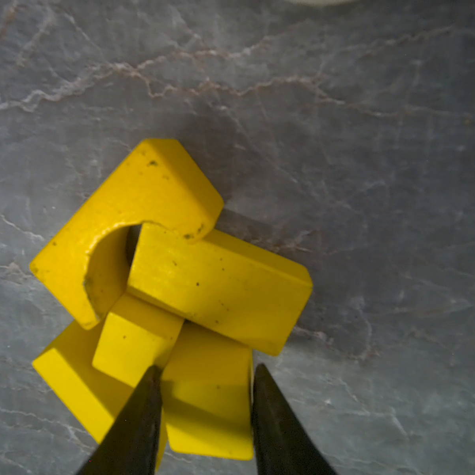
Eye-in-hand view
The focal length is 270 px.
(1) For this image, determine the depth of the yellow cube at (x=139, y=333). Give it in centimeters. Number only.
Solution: 9.1
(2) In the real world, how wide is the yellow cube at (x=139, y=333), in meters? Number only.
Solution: 0.024
